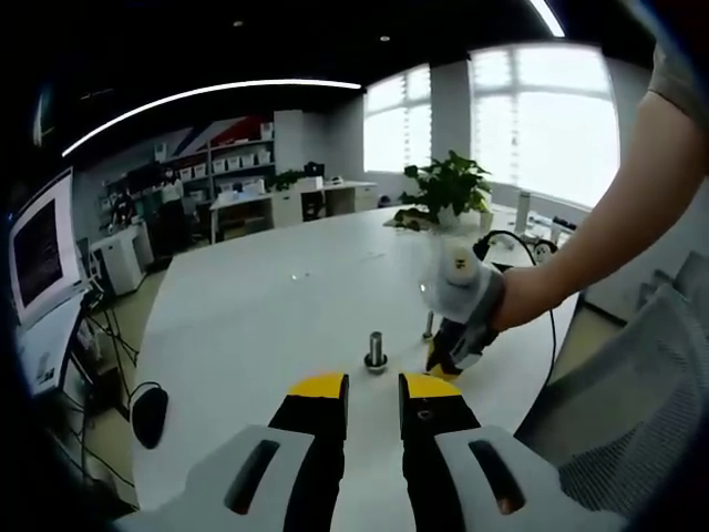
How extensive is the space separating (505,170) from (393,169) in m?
1.99

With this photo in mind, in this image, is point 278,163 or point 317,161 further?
point 317,161

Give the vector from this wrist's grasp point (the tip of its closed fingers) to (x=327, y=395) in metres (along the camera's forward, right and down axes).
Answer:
(-0.036, -0.016, 0.003)

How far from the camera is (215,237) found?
2.84 meters

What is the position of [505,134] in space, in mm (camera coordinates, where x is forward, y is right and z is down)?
(1997, 1516, -1525)

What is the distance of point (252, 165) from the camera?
433.9 cm

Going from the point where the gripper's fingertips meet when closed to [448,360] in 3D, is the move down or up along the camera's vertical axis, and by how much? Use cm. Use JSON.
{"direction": "down", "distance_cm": 6.5}

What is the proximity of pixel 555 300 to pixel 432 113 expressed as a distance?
10.585 ft

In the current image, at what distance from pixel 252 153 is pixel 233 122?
0.99 m

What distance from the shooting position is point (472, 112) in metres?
2.13

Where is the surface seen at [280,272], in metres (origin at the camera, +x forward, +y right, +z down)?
(0.655, -0.266, 0.006)

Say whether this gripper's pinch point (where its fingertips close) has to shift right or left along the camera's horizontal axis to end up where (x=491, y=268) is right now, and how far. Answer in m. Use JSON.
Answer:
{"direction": "right", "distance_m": 0.120}

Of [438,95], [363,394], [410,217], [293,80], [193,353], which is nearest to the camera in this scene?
[363,394]

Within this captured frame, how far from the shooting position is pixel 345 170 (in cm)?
479.7

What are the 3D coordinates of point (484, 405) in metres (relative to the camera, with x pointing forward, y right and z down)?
(0.259, 0.158, 0.188)

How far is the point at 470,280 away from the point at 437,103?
127.10 inches

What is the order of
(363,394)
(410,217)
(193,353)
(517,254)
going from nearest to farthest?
(363,394) < (193,353) < (517,254) < (410,217)

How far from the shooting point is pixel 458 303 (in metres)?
0.21

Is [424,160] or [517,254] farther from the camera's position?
[424,160]

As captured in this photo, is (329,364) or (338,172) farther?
(338,172)

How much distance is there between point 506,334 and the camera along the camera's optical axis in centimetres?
38.8

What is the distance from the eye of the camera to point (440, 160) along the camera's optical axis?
271.7 cm

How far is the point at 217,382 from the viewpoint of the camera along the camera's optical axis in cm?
28.7

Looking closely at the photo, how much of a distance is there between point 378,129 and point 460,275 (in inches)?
170.27

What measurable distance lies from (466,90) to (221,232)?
4011mm

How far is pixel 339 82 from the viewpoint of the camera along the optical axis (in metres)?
3.18

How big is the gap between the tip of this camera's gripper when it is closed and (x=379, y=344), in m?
0.20
